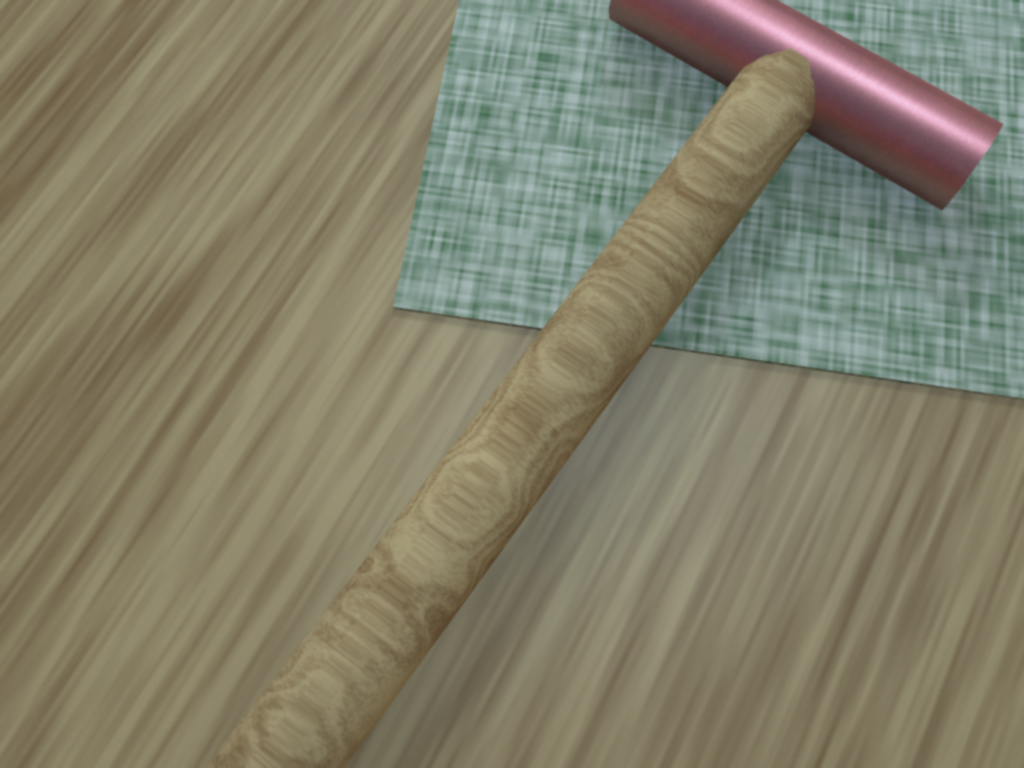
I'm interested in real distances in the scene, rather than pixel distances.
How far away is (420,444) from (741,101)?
0.125 meters

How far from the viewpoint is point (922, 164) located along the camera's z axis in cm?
26.7

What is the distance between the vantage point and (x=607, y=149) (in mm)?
291

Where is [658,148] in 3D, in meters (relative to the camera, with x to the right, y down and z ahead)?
(0.042, -0.068, 0.291)

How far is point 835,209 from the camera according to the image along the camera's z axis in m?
0.284

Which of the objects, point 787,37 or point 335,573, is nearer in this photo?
point 335,573

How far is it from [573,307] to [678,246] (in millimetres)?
31

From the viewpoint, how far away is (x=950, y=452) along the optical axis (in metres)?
0.262

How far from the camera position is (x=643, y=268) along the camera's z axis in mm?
249

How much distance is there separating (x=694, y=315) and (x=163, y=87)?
0.561 feet

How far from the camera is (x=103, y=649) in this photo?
24.4cm

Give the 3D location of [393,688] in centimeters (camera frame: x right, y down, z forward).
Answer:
(-2.6, 6.7, 22.3)

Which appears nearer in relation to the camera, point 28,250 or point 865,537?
point 865,537

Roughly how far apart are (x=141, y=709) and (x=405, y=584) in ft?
0.245

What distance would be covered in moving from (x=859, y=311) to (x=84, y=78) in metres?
0.235

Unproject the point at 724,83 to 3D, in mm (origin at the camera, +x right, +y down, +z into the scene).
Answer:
(61, -86, 288)

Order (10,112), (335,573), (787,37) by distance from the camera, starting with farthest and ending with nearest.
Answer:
(10,112) → (787,37) → (335,573)

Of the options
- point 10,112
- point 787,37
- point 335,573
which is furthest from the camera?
point 10,112

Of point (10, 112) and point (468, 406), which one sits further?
point (10, 112)

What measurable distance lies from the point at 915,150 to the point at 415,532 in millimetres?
165

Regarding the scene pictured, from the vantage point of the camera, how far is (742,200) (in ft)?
0.861

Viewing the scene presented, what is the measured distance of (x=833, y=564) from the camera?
0.252 m

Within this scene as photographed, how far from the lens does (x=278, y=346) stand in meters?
0.271
